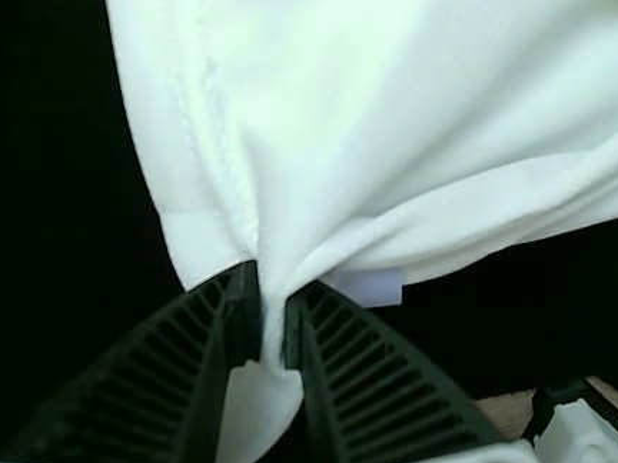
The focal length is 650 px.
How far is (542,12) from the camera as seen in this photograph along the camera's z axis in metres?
0.124

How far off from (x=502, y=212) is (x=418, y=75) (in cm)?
3.5

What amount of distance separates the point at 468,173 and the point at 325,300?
0.140 ft

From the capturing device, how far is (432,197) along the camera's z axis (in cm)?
13.5

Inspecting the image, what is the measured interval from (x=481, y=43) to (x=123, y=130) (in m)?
0.087

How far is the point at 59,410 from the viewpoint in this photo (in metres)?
0.090

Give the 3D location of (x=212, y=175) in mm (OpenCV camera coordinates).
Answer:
(-20, -12, 134)

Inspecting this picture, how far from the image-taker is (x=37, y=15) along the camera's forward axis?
0.144 m

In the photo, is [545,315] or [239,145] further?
[545,315]

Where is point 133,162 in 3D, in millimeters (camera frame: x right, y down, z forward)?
(-44, -17, 164)

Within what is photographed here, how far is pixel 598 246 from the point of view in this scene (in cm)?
17.9

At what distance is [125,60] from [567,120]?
93 mm

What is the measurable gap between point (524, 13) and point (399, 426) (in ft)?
0.267

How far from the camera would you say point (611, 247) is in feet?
0.590

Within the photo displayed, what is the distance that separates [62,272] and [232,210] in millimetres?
71

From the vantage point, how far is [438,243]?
0.135 metres

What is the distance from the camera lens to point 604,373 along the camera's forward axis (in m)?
0.202

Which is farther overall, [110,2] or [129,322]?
[129,322]

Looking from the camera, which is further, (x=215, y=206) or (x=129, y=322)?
(x=129, y=322)

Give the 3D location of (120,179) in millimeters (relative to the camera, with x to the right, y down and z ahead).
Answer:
(-48, -13, 166)

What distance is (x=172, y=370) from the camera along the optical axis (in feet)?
0.327
